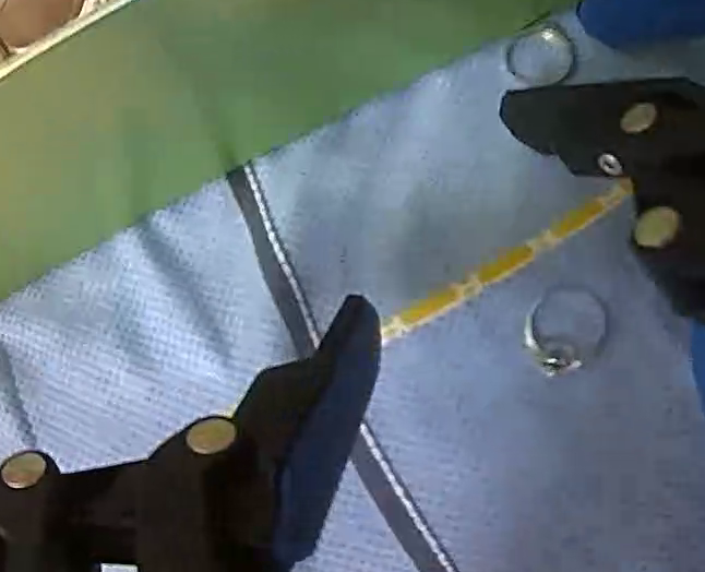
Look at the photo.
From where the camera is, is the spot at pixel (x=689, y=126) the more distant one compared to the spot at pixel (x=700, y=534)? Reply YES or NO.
NO
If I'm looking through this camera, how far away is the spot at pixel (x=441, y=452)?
14.5 centimetres
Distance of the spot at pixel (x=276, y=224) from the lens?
16.4 centimetres
